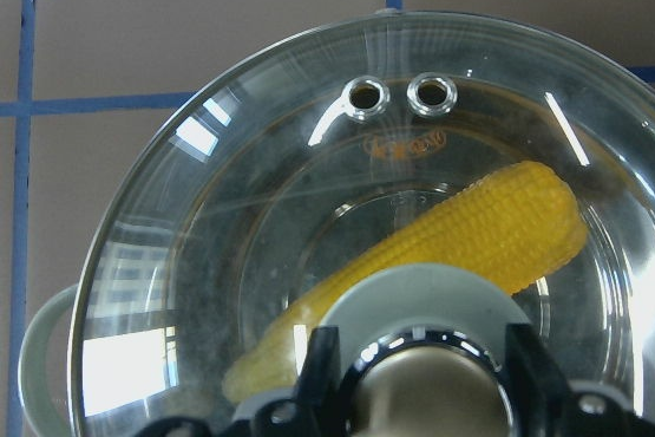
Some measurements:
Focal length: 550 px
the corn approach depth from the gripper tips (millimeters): 74
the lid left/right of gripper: left
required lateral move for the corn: right
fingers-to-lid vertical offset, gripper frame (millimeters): 64 up
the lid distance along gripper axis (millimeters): 97
